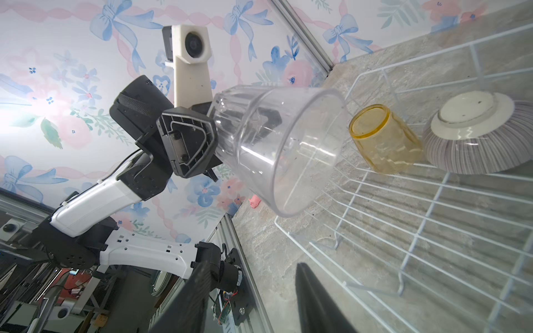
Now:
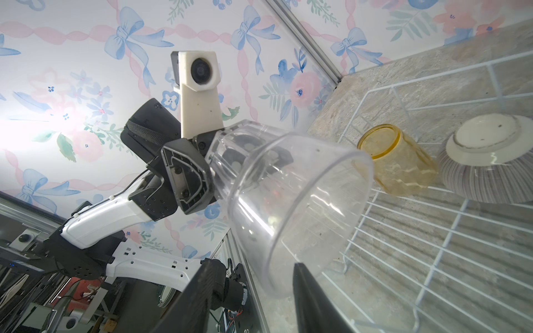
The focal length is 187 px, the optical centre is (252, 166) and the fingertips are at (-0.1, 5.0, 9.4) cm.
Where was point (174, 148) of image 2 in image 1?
[173, 113]
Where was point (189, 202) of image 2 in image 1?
[189, 164]
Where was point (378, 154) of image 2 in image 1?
[369, 132]
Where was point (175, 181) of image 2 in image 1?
[174, 147]
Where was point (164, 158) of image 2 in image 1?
[160, 128]
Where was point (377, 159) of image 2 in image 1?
[367, 138]
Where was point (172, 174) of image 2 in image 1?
[171, 141]
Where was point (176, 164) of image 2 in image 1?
[176, 129]
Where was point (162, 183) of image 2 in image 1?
[151, 160]
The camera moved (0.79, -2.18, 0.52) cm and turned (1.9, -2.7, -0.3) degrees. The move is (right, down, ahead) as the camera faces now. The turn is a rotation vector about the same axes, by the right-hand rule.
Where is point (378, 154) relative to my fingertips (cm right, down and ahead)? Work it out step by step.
Same point in image 1: (369, 132)
Lens distortion: small, but non-square pixels can throw off triangulation
Depth: about 27.5 cm
Right of the camera: about 18.7 cm
Down from the camera: about -1.7 cm
Offset = (right, down, depth) - fingertips = (18.7, -1.7, 27.5) - (-0.1, 5.0, 9.4) = (18.8, -6.7, 18.1) cm
Between the fingers? no
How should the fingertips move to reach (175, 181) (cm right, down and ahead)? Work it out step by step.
Same point in image 1: (174, 147)
Lens distortion: small, but non-square pixels can throw off triangulation
Depth: about 17.2 cm
Right of the camera = (x - centre x) * depth / focal length = (175 - 252) * 17.2 / 187 = -7.1 cm
Down from the camera = (y - centre y) * depth / focal length = (181 - 166) * 17.2 / 187 = 1.4 cm
Offset = (right, down, depth) - fingertips = (-7.1, 1.4, 17.2) - (-0.1, 5.0, 9.4) = (-7.0, -3.6, 7.8) cm
Between the fingers? no
